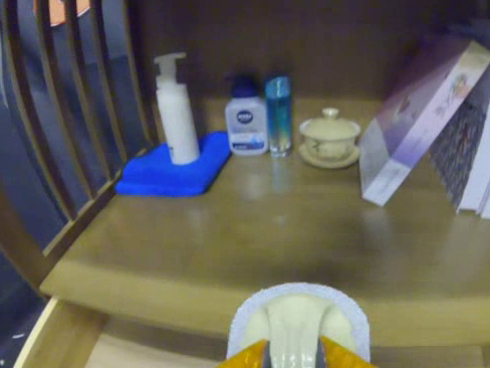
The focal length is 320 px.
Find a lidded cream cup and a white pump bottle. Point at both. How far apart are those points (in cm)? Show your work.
Lidded cream cup: pixel (330, 137), depth ≈ 39.7 cm
White pump bottle: pixel (175, 111), depth ≈ 39.6 cm
Difference across the image ≈ 21.3 cm
Depth difference = 39.7 − 39.6 = 0.1 cm
Distance = √(difference across the image² + depth difference²) = √(21.3² + 0.1²) = 21.3 cm
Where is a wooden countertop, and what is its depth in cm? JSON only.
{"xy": [284, 249], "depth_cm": 31.7}
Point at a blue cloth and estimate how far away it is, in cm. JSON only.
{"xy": [169, 174], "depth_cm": 39.7}
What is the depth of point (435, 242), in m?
0.314
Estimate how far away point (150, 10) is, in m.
0.344
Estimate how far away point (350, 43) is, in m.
0.374
